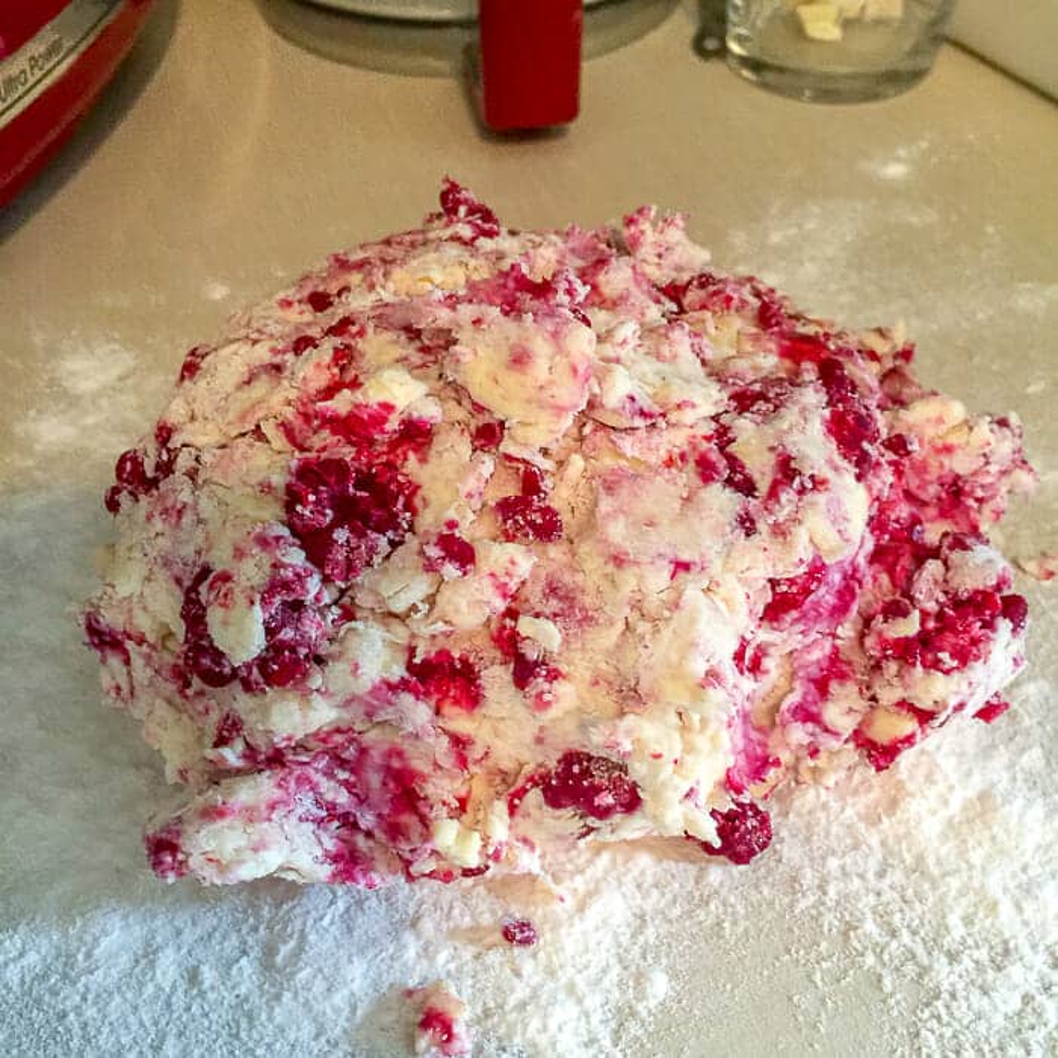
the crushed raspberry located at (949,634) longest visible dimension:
1.1 inches
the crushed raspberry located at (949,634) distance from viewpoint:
14.1 inches
